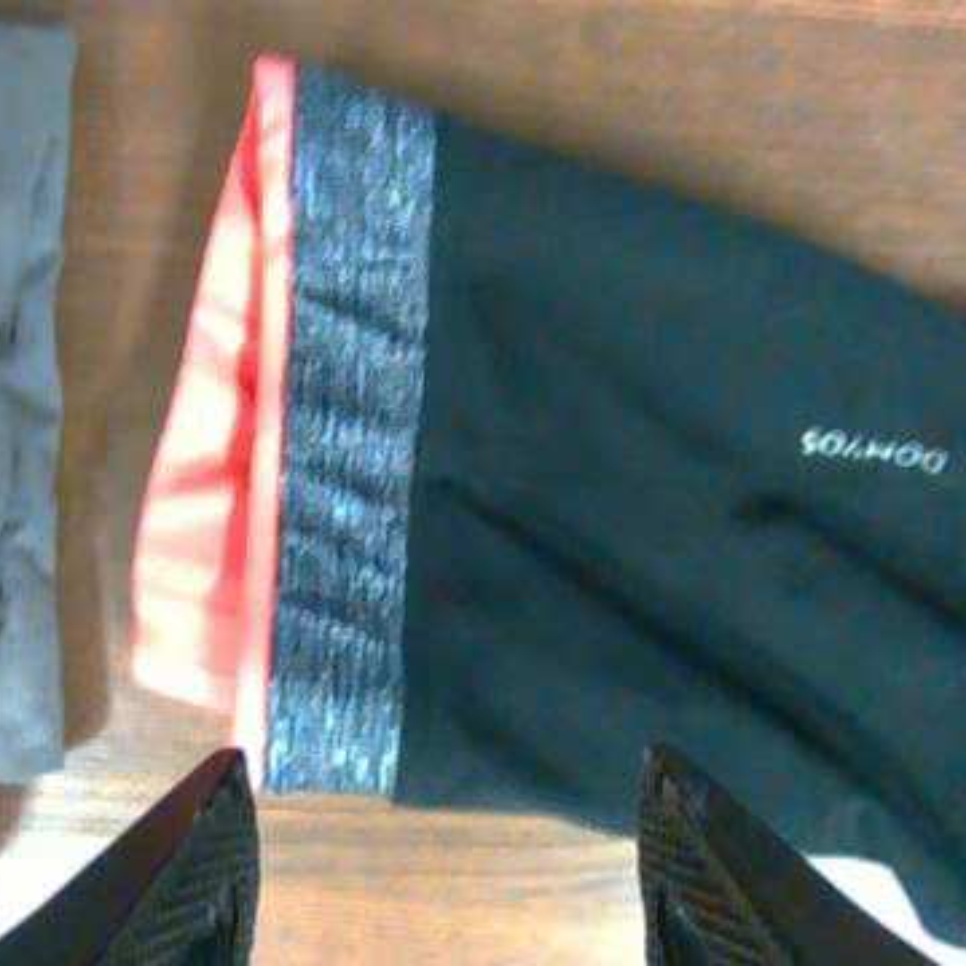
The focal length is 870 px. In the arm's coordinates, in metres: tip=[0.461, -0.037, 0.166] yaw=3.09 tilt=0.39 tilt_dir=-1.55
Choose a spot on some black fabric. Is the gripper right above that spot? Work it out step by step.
Black fabric: at (854, 540)
Where the gripper would land: (468, 563)
Offset right in the picture ≈ 0.116 m
Offset up in the picture ≈ 0.007 m
Picture right, in the arm's axes = (cos(yaw), sin(yaw)) = (cos(3.09), sin(3.09)) = (-0.999, 0.052)
Picture up, in the arm's axes = (-sin(yaw), cos(yaw)) = (-0.052, -0.999)
Move = offset right · picture right + offset up · picture up = 0.116 · (-0.999, 0.052) + 0.007 · (-0.052, -0.999) = (-0.116, -0.001) m
Target = tip + move = (0.461, -0.037) + (-0.116, -0.001) = (0.345, -0.038) m
Distance to move = √((-0.116)² + (-0.001)²) = 0.116 m
Lined up (within 0.02 m)? 0.116 ≥ 0.02, so no
